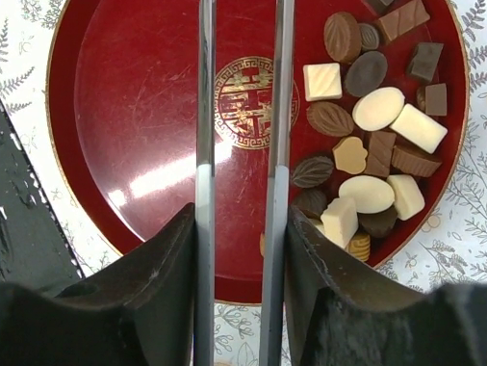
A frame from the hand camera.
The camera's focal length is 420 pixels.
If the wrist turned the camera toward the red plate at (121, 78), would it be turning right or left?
left

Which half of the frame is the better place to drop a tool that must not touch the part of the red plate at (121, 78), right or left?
right

